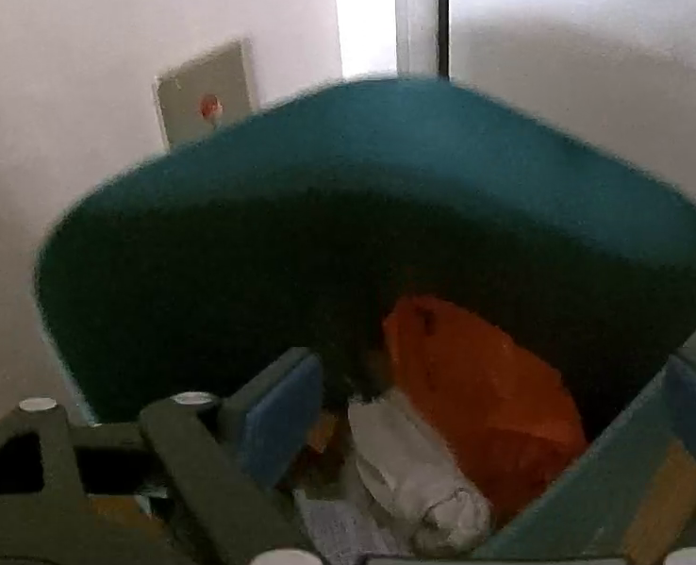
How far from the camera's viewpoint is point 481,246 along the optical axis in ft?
1.249

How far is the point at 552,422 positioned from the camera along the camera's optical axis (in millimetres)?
358

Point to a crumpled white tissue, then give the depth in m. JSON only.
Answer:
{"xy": [418, 468], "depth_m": 0.400}

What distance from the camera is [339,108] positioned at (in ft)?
1.172

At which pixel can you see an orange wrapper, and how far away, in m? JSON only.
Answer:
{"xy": [493, 374], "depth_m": 0.388}

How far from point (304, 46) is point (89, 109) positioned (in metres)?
0.213

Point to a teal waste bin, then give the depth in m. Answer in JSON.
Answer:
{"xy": [389, 186], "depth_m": 0.390}

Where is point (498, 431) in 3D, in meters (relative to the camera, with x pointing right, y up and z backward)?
(0.079, -0.082, -0.372)

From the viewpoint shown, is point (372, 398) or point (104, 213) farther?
point (372, 398)

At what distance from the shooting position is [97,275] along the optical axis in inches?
12.43

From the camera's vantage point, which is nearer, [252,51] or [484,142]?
[484,142]

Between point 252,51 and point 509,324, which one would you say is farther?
point 252,51

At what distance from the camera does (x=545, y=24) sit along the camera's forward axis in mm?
557

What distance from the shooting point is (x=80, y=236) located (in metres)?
0.304

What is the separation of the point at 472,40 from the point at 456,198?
31.4cm

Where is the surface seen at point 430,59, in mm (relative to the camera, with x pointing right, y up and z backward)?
(75, 211, -643)

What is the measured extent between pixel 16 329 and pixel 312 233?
0.253m

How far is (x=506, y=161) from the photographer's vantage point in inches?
13.25

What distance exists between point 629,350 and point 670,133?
0.915ft

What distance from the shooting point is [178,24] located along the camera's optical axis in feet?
1.627
